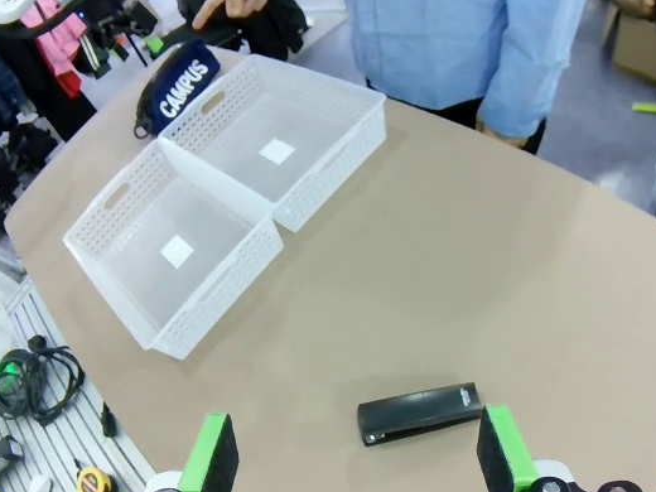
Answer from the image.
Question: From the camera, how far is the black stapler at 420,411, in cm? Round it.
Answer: 40 cm

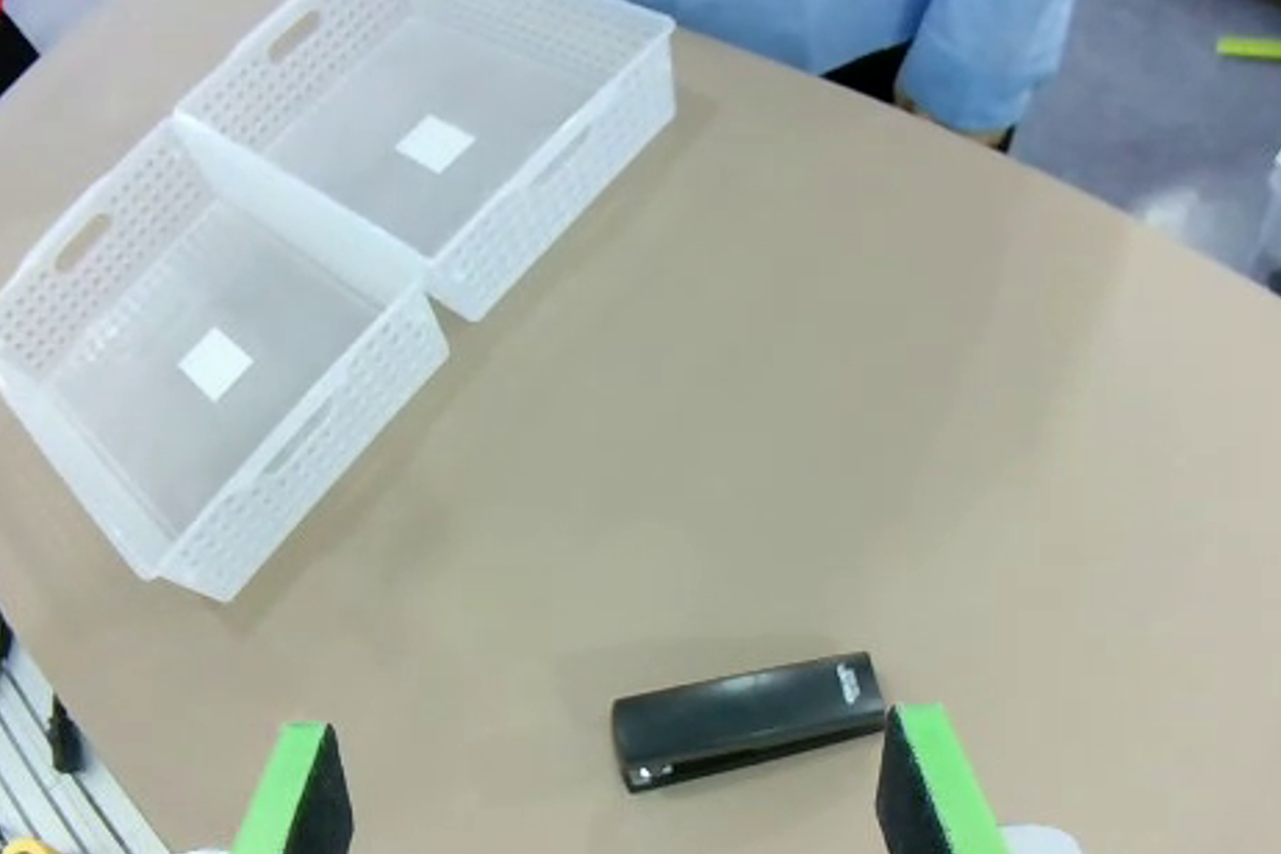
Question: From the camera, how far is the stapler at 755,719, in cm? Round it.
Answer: 40 cm

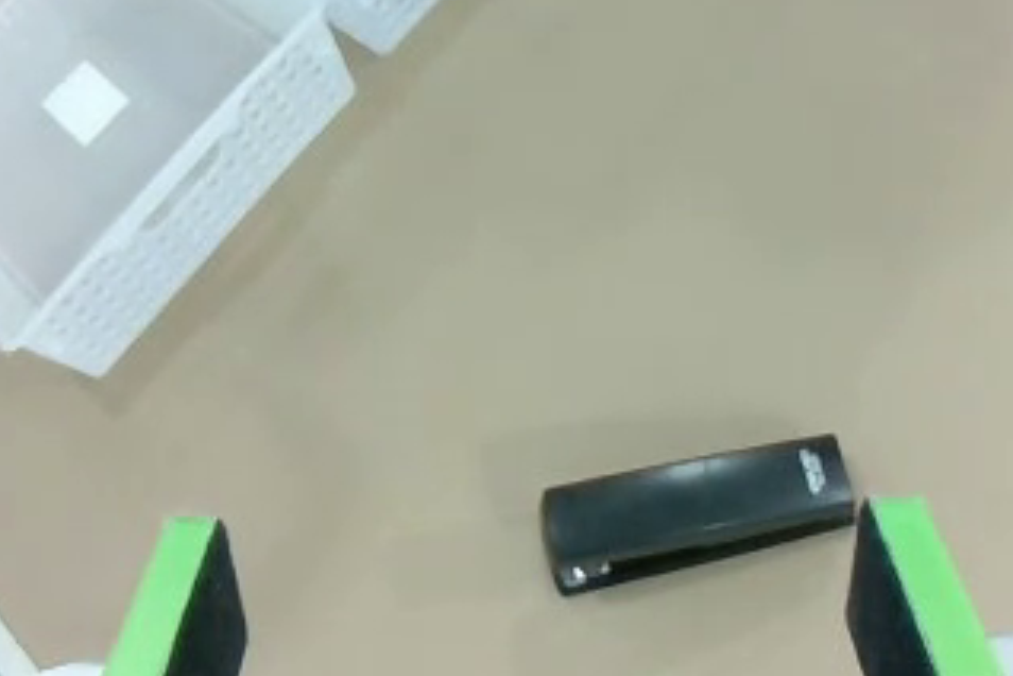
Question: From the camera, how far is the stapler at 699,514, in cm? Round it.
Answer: 40 cm

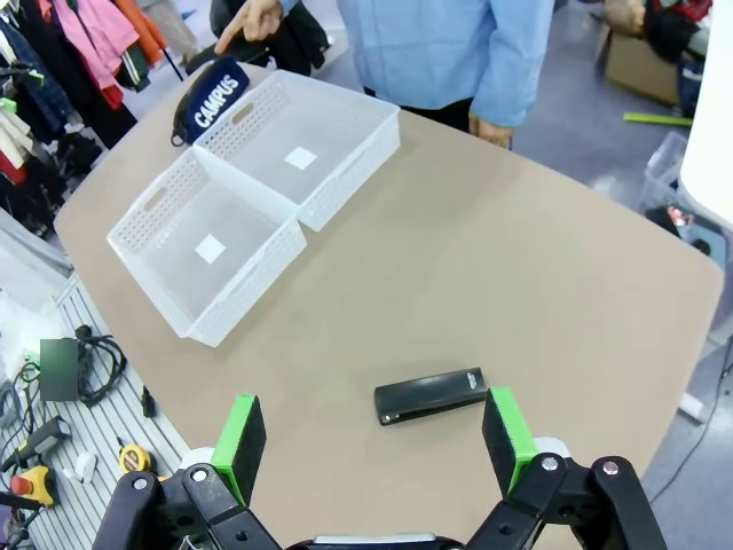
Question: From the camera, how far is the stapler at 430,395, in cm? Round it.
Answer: 40 cm

